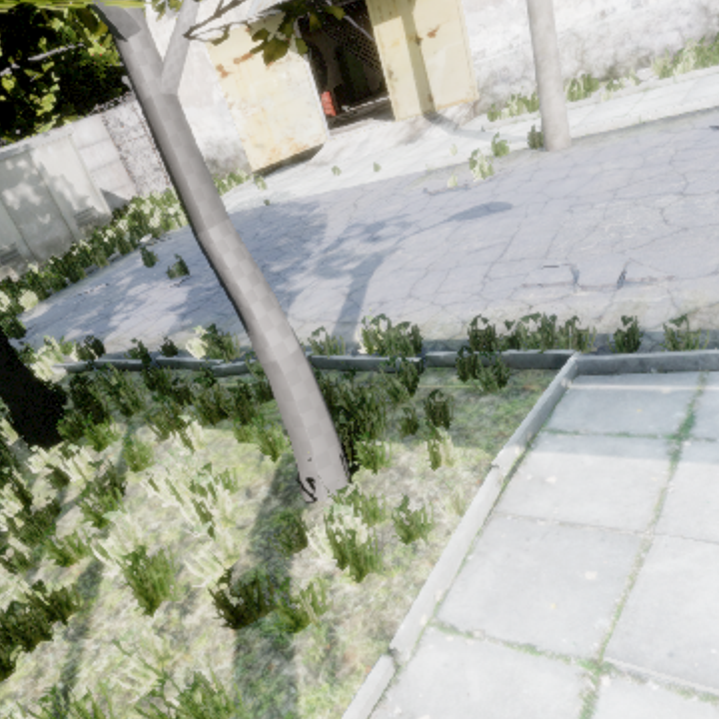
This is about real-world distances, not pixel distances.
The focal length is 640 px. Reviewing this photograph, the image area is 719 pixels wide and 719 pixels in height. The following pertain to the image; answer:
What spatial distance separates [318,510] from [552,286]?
4035 millimetres

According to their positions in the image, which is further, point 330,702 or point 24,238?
point 24,238

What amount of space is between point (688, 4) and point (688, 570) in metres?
17.2

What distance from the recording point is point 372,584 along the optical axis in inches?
157

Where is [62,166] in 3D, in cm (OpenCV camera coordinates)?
(-1022, -639, 2324)

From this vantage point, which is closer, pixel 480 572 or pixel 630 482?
pixel 480 572

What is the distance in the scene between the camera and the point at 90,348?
34.8 feet

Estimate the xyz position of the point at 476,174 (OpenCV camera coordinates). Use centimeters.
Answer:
(219, -336, 1296)

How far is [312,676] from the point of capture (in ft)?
11.3

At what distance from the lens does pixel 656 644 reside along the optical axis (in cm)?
298

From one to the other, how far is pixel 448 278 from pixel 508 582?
5.58m

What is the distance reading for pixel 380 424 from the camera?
5654mm

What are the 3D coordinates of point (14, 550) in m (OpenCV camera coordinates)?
(-3.06, 1.70, 5.40)

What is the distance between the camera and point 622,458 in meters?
4.40

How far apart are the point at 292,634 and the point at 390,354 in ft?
12.2

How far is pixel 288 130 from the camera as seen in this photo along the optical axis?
75.0 feet

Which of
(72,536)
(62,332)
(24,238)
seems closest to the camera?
(72,536)

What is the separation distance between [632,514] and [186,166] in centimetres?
351

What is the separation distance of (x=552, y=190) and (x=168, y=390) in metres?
6.83

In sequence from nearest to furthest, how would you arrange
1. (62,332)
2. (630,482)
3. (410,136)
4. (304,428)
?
(630,482), (304,428), (62,332), (410,136)

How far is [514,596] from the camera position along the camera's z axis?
3560mm

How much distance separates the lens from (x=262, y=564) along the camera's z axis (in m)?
4.51

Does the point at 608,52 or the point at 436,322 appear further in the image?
the point at 608,52
